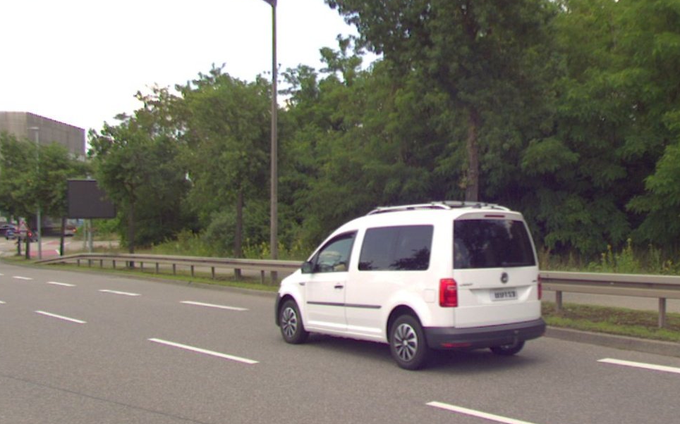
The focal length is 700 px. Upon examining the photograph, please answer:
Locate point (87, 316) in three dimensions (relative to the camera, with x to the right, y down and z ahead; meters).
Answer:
(-5.34, 2.19, 15.65)

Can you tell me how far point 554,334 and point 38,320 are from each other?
11755mm

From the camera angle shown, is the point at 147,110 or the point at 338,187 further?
the point at 147,110

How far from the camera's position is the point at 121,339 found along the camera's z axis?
11520 mm

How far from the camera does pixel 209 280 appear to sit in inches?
1084

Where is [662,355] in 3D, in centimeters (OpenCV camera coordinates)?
(402, 173, 837)

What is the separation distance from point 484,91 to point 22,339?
29.6ft

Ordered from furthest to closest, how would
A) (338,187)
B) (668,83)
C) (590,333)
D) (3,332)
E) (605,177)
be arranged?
1. (338,187)
2. (605,177)
3. (668,83)
4. (3,332)
5. (590,333)

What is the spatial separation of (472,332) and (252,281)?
19040 mm

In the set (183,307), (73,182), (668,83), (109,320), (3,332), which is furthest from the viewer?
(73,182)

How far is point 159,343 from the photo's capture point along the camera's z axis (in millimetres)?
10952

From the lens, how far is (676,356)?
8274 millimetres

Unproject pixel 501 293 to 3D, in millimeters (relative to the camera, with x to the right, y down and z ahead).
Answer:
(1570, 764, 6658)

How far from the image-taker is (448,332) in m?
7.19

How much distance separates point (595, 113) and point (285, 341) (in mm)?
12526

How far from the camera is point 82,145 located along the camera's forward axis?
34566 millimetres

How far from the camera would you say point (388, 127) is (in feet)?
78.5

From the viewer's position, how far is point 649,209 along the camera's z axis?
62.5 feet

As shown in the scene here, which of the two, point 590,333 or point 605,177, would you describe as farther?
point 605,177

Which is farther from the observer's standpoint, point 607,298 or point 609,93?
point 609,93

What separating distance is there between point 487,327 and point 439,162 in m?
16.1

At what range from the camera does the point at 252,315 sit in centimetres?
1516

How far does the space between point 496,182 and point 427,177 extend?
8.19 ft
